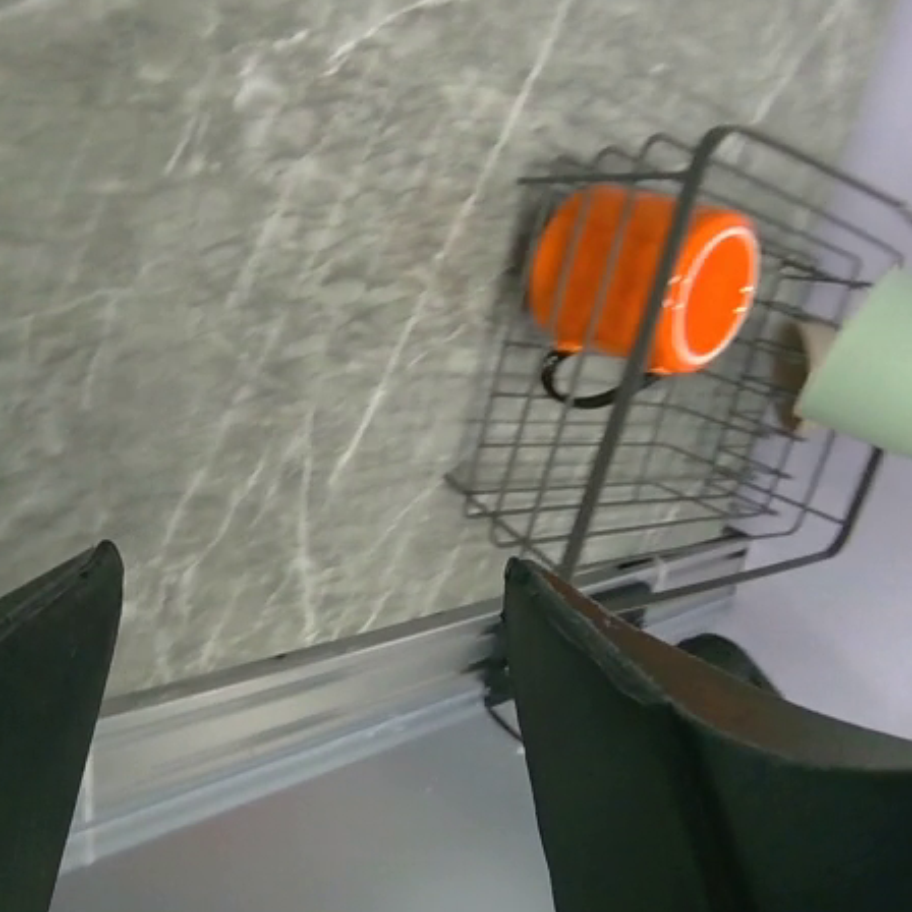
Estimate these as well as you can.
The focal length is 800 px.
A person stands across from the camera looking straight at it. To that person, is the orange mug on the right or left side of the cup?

right

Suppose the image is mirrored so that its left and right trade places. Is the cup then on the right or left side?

left

